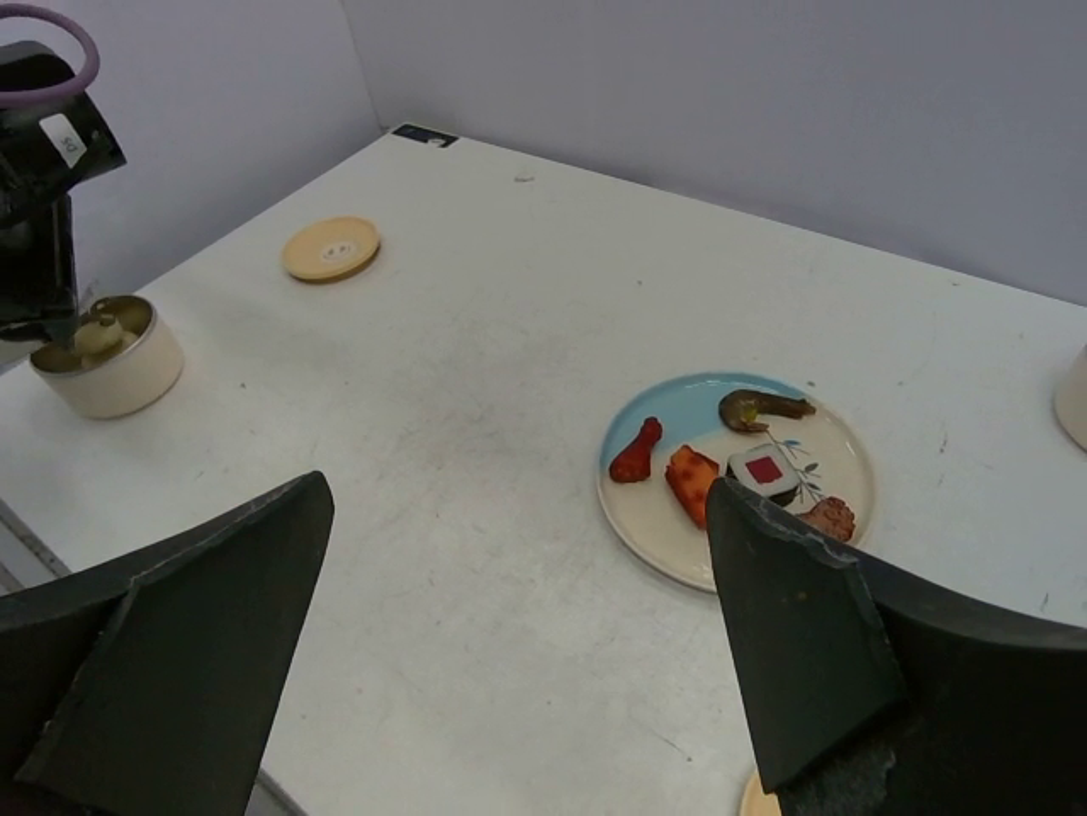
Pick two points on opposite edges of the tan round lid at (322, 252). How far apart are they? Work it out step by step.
Real size: about 11.2 cm
Edge pixels: (283, 266), (377, 235)
Size in the image = sqrt((377 - 283)^2 + (266 - 235)^2) = 99 px
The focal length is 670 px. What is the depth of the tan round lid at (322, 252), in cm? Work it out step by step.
Depth = focal length * real size / size in the image = 670 * 11.2 / 99 = 75.8 cm
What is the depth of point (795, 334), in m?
0.617
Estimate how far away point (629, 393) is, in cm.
58.9
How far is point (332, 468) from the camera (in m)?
0.567
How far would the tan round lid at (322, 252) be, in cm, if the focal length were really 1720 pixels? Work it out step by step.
Depth = focal length * real size / size in the image = 1720 * 11.2 / 99 = 194.6 cm
